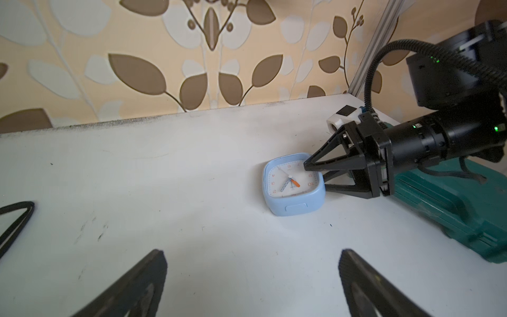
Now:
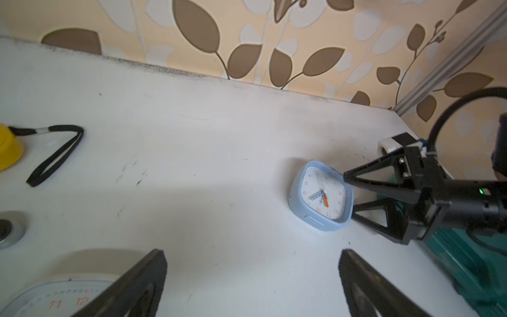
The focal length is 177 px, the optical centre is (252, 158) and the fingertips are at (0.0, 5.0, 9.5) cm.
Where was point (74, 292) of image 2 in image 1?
out of view
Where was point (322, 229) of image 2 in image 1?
[304, 211]
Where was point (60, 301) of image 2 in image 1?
out of view
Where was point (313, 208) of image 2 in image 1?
[287, 195]
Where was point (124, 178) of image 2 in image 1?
[84, 237]
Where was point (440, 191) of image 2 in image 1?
[380, 134]
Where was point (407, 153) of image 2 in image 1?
[347, 128]
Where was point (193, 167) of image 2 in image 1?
[157, 203]
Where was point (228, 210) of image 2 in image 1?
[200, 233]
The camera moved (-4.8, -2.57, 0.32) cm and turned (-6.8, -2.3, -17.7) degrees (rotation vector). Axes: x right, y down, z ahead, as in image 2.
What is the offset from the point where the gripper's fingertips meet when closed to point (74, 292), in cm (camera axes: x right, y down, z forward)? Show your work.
Match in image 1: out of view, so can't triangulate
Depth by eye ~ 14.2 cm
Right of the camera ~ -14.4 cm
Down from the camera ~ 10.1 cm
From the fingertips = (right, down, depth) - fingertips = (-14.4, 10.1, 14.2) - (0.0, 5.0, 9.5) = (-14.4, 5.1, 4.7) cm
Would the fingertips close on that exact spot? no
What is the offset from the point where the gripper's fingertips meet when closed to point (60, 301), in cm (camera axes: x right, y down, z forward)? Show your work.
Match in image 1: out of view, so can't triangulate
Depth by eye ~ 13.8 cm
Right of the camera ~ -15.1 cm
Down from the camera ~ 10.5 cm
From the fingertips = (right, down, depth) - fingertips = (-15.1, 10.5, 13.8) - (0.0, 5.0, 9.5) = (-15.1, 5.5, 4.3) cm
Would the fingertips close on that exact spot? no
